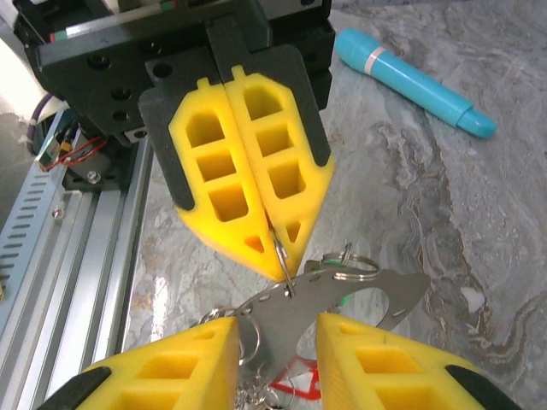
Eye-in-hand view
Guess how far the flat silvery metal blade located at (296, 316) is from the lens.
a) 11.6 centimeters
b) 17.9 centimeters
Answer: a
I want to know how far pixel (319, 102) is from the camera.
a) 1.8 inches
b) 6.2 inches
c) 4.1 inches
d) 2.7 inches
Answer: b
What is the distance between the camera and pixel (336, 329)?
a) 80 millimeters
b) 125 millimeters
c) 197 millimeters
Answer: a
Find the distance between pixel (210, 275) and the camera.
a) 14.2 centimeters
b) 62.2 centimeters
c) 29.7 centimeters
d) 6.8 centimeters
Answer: c
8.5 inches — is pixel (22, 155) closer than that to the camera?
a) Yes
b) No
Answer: b
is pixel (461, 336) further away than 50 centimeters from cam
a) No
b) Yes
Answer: a
